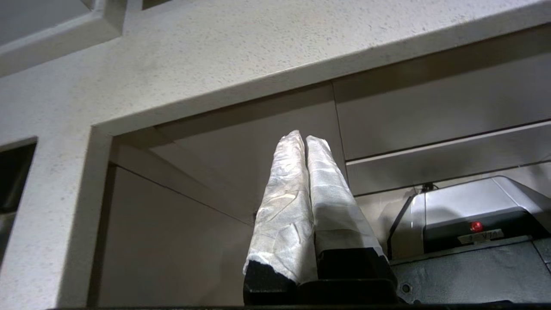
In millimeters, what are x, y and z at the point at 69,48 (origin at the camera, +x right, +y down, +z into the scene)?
(-370, -196, 493)

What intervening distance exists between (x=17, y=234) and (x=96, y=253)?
0.101m

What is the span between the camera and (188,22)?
1.446ft

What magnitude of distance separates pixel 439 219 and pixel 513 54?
54.9cm

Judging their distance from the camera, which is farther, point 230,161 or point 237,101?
point 230,161

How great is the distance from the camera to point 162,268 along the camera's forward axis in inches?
20.64

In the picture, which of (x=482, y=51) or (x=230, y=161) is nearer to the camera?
(x=482, y=51)

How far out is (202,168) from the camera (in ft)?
2.093

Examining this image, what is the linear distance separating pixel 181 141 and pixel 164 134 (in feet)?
0.125

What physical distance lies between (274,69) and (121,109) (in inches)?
9.40

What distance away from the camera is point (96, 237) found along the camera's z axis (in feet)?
1.265

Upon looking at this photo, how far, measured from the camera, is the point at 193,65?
404 mm

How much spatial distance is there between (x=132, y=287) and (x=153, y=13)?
1.487ft

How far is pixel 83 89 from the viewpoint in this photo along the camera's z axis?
45.7 centimetres

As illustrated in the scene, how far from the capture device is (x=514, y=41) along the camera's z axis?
1.155 ft

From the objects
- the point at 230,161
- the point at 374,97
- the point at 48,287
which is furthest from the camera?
the point at 230,161

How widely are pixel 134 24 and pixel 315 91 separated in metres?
0.336

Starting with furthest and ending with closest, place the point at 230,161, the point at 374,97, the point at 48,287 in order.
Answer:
1. the point at 230,161
2. the point at 374,97
3. the point at 48,287

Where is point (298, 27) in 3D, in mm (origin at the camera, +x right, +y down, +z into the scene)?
(28, -176, 375)

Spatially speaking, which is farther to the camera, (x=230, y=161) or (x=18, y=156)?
(x=230, y=161)

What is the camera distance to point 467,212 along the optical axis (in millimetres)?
782

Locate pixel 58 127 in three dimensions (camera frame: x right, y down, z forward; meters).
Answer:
(-0.348, -0.050, 0.442)

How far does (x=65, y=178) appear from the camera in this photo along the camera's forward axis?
1.296 feet
